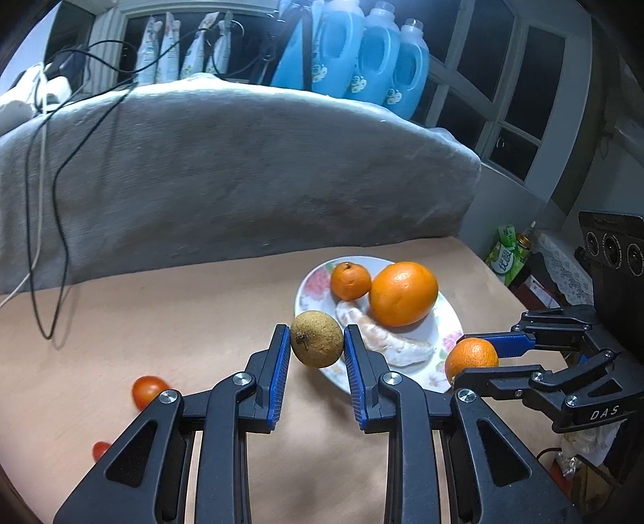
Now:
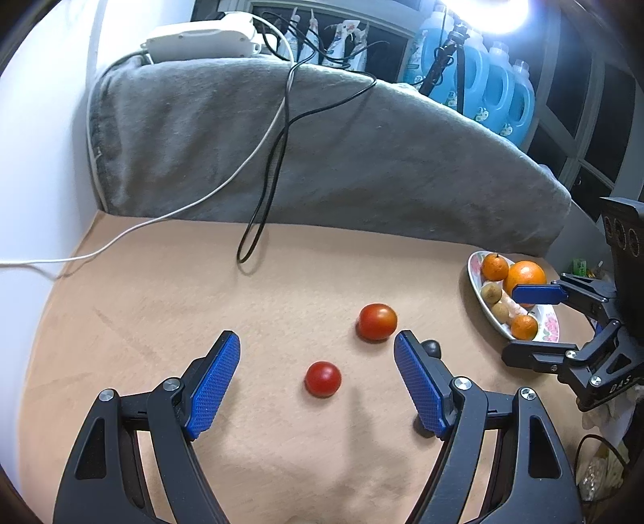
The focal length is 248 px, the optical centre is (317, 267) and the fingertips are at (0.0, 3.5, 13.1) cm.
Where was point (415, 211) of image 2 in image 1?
[227, 229]
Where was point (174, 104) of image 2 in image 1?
out of view
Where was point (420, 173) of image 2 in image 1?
[213, 183]
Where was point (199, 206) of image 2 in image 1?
[32, 277]
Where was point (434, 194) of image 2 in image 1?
[246, 202]
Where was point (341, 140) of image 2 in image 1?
[106, 178]
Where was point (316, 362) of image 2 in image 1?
[97, 442]
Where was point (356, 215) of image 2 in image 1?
[157, 252]
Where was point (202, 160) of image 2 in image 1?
[16, 237]
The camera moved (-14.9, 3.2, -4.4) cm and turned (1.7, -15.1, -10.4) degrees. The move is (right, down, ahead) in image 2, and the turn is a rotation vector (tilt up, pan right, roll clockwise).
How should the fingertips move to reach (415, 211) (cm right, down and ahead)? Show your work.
In image 1: (227, 229)
Lens distortion: too large to triangulate
Depth by eye ≈ 30.8 cm
Right of the camera ≈ 13.1 cm
Down from the camera ≈ -7.6 cm
Offset = (right, down, depth) − fingertips = (13.1, -7.6, 30.8) − (0.0, 3.5, 13.1) = (13.1, -11.1, 17.7) cm
Between the fingers? no
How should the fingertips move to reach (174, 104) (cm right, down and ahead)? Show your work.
In image 1: out of view, so can't triangulate
Depth by eye ≈ 17.4 cm
Right of the camera ≈ -14.0 cm
Down from the camera ≈ -16.0 cm
Offset = (right, down, depth) − fingertips = (-14.0, -16.0, 17.4) − (0.0, 3.5, 13.1) = (-14.0, -19.5, 4.3) cm
Between the fingers? no
